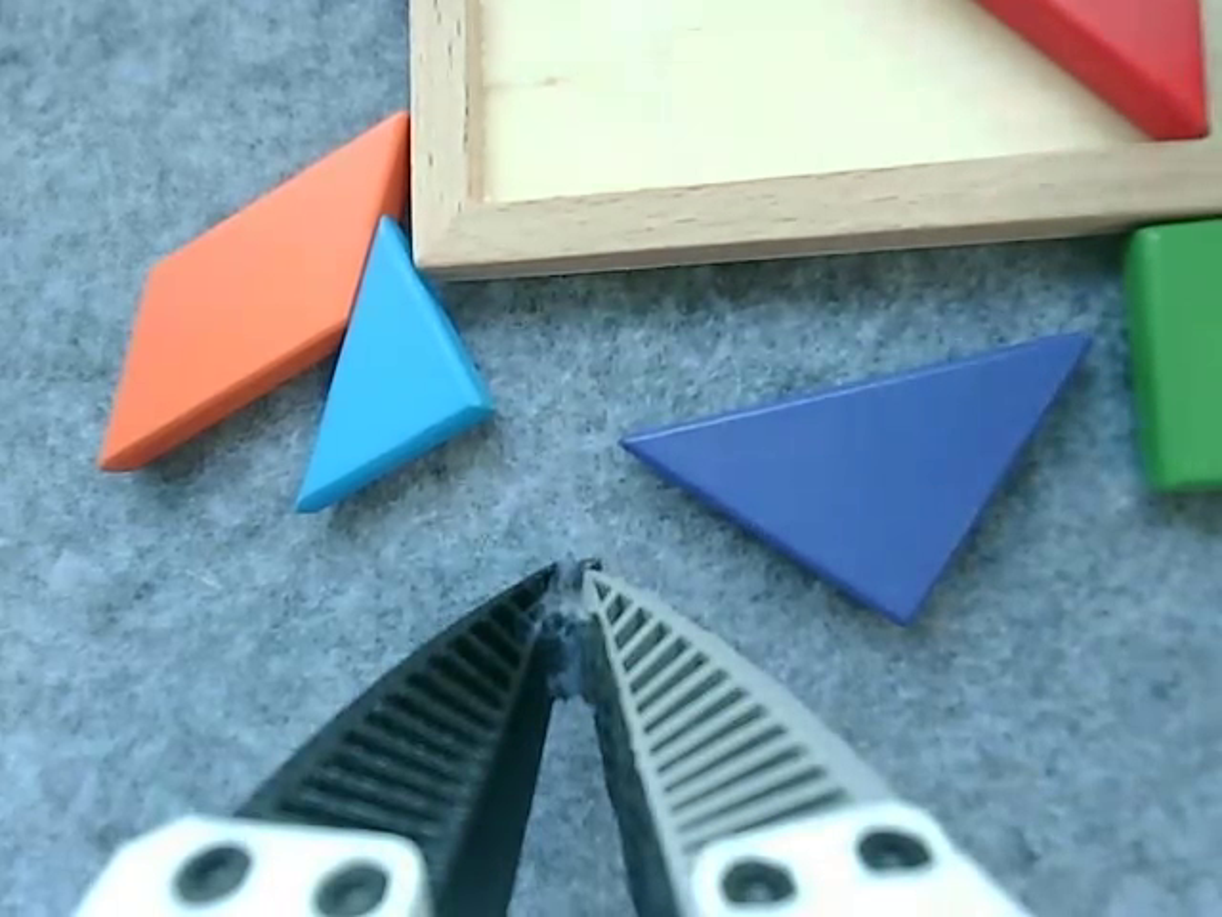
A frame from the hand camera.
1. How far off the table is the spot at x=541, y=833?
0 centimetres
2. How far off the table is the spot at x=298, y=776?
5 centimetres
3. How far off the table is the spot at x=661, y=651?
3 centimetres
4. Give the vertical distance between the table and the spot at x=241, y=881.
7 centimetres
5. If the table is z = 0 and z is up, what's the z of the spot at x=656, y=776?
5 centimetres
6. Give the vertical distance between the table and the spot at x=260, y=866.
7 centimetres
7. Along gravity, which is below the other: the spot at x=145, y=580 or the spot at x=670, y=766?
the spot at x=145, y=580
